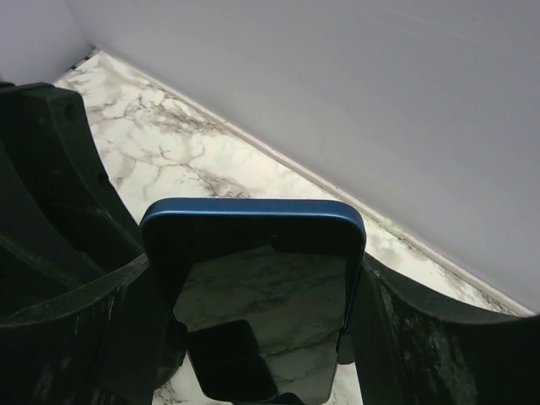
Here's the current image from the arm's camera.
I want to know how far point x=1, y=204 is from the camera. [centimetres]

10.5

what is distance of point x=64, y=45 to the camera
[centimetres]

58.8

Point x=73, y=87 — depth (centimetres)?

55.3

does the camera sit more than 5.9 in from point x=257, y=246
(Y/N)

N.

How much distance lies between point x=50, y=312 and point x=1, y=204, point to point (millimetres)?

52

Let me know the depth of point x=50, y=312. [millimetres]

76

